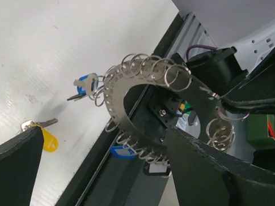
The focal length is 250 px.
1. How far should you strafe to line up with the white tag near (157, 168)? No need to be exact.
right: 6 cm
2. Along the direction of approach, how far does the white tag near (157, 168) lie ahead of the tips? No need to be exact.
4 cm
